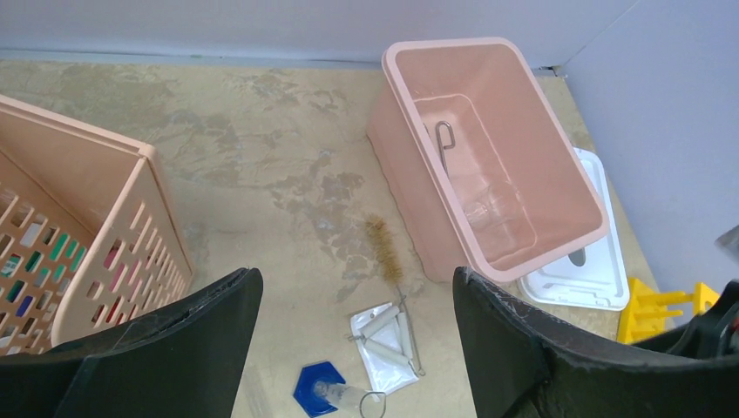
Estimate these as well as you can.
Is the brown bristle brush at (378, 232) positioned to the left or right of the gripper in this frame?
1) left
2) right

2

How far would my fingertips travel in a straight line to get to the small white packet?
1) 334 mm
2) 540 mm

1

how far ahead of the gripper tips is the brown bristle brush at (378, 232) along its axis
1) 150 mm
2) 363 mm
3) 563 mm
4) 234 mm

4

